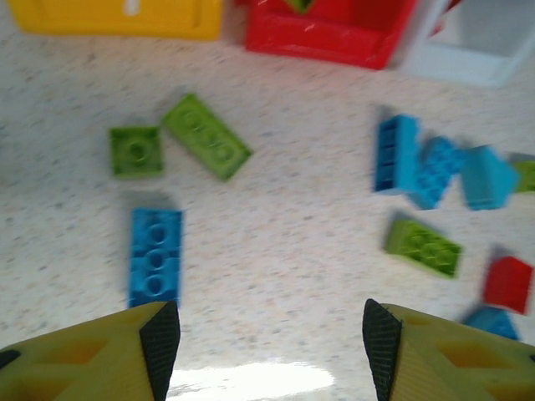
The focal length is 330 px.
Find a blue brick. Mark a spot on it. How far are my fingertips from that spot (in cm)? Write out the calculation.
Where the fingertips would meet: pixel (271, 319), depth ≈ 9.3 cm
Blue brick: pixel (156, 255), depth ≈ 20.7 cm
Ahead = object depth - fingertip depth = 20.7 - 9.3 = 11.4 cm
Right of the fingertips ≈ -7.2 cm
Down from the fingertips ≈ 0.1 cm
Total distance = sqrt(ahead^2 + right^2 + down^2) = sqrt(11.4^2 + (-7.2)^2 + 0.1^2) = 13.5 cm
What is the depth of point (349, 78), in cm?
28.9
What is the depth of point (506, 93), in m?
0.353
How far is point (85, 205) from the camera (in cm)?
21.4
